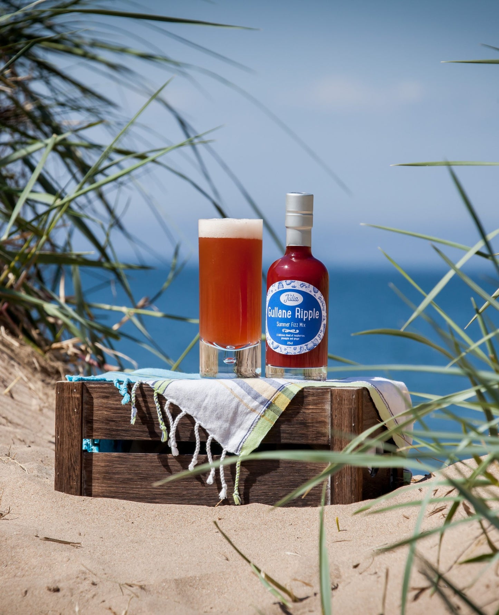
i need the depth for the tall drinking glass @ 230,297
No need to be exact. The tall drinking glass @ 230,297 sits about 983 mm away.
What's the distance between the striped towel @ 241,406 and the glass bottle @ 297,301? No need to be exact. 129 mm
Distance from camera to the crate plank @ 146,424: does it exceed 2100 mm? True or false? false
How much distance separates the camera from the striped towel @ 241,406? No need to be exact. 954 mm.
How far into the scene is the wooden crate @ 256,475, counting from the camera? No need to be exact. Approximately 960 mm.
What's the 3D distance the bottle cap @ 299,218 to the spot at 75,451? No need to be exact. Looks like 358 mm.
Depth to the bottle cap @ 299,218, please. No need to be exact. Around 959 mm.
